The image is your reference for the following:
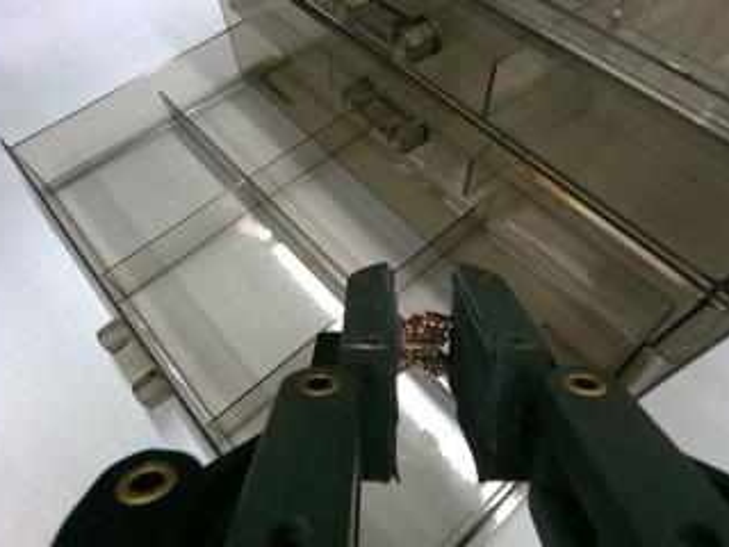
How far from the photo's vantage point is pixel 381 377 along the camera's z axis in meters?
0.075

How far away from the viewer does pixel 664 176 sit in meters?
0.103

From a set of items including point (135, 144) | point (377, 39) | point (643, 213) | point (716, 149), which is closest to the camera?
point (716, 149)

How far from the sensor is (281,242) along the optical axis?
0.670 ft

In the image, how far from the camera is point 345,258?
199 mm

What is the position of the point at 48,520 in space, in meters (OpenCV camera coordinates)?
(-0.097, 0.076, 0.154)

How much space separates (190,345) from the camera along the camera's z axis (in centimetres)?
18.3

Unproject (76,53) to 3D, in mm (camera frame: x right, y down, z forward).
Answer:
(-160, -122, 277)

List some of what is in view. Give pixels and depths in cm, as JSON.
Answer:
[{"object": "drawer", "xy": [226, 229], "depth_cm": 20.9}]

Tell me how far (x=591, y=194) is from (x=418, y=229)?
88 millimetres

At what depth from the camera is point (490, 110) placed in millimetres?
133

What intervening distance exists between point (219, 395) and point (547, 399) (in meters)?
0.132

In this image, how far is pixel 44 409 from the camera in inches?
6.79

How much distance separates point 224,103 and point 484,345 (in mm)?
218

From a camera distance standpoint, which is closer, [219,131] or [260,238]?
[260,238]

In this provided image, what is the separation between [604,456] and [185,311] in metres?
0.165

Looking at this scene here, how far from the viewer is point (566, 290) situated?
0.181 meters

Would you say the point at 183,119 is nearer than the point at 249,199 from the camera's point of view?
No
